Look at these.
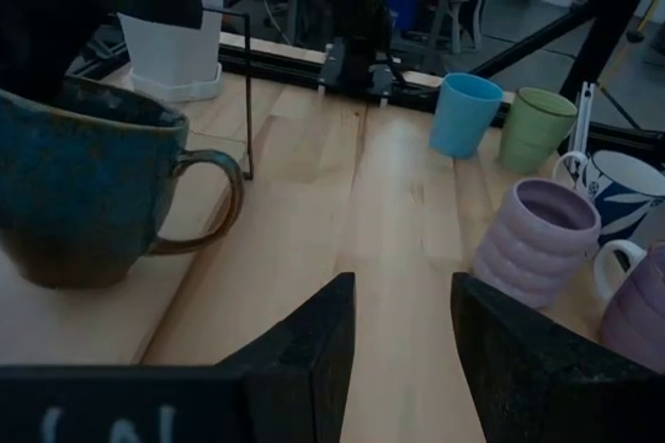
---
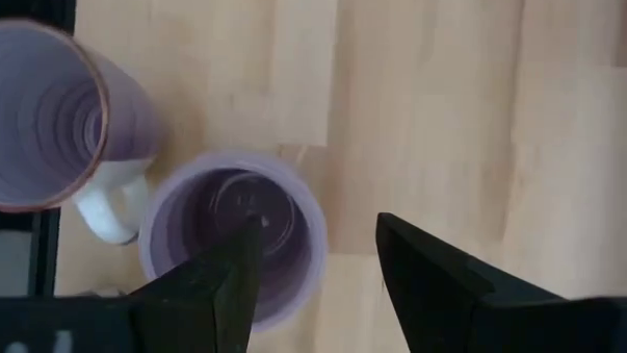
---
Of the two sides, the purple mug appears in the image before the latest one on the right.
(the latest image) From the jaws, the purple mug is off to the left as seen in the photo.
